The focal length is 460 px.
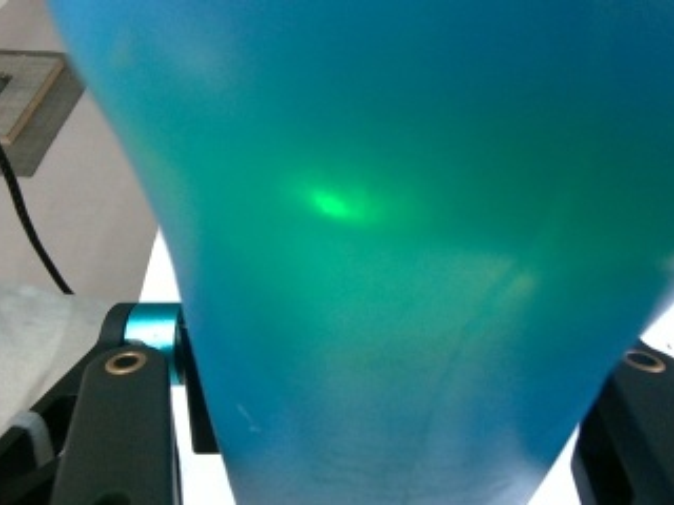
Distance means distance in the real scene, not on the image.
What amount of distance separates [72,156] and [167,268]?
1.074 m

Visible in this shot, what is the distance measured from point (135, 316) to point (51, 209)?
113.9 cm

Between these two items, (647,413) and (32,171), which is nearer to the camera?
(647,413)

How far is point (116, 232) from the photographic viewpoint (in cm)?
99.9

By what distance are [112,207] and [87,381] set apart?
3.611ft

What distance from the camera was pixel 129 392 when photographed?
63 millimetres

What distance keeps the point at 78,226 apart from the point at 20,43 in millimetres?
876

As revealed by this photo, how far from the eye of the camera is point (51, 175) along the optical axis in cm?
109.1

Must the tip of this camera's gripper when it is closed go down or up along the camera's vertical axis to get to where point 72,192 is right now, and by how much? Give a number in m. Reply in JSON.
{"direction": "up", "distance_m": 0.152}

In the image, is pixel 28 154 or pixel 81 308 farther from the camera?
pixel 28 154

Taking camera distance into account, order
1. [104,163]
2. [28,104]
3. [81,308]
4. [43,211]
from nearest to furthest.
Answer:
[81,308]
[43,211]
[104,163]
[28,104]

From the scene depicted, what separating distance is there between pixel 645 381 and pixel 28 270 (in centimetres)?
109.0

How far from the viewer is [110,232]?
3.273 feet

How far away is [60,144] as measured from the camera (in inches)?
45.73

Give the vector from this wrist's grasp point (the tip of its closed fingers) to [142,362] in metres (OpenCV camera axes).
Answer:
(-0.032, 0.011, -0.042)

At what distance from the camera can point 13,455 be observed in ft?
0.199

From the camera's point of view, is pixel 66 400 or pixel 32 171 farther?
pixel 32 171

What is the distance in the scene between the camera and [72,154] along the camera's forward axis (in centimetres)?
114.3

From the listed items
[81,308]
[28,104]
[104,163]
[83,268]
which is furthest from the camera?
[28,104]

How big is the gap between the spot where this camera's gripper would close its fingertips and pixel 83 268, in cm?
98.1

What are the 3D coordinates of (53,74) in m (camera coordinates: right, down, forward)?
(-0.863, -0.543, 1.327)

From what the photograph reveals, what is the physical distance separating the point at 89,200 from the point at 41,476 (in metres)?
1.144

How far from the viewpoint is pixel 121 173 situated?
111.2 cm

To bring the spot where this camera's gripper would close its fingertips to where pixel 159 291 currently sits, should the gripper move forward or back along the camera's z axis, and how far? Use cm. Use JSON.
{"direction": "forward", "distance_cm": 14.8}

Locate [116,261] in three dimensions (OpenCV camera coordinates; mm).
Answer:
(-472, 20, 948)

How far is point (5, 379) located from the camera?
33.1 cm

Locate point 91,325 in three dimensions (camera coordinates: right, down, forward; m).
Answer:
(-0.208, 0.062, 0.373)
